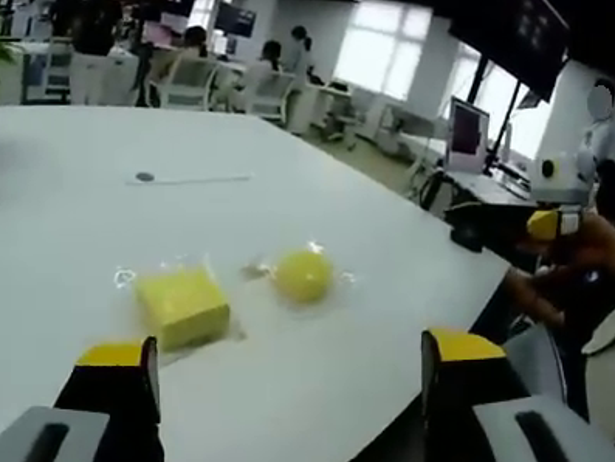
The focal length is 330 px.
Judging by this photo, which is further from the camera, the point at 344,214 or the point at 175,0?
the point at 175,0

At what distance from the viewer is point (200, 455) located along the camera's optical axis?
223 mm

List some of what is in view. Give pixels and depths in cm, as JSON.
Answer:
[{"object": "yellow square block", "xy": [182, 306], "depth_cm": 31.7}, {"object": "ball", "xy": [302, 275], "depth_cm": 43.8}, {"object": "table", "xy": [20, 233], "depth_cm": 33.7}]

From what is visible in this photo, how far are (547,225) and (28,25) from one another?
20.060 feet

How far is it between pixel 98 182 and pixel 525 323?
1.17 meters

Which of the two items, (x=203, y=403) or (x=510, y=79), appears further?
(x=510, y=79)

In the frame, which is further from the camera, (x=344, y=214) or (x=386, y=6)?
(x=386, y=6)

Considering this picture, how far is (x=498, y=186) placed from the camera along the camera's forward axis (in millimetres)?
1086

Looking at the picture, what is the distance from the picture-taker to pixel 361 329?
43.1 centimetres

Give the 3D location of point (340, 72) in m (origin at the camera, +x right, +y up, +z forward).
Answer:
(0.638, 2.933, 5.594)

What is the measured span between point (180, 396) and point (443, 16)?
19.023 ft

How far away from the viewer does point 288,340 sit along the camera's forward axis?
0.38m

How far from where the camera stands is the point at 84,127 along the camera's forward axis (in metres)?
0.73

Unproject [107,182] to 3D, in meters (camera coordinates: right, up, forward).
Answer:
(-0.382, 0.083, 0.541)

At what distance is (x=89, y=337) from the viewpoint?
0.28m

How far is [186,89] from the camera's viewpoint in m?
2.59

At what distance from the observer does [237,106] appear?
318.2cm

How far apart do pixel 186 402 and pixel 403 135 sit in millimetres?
2516
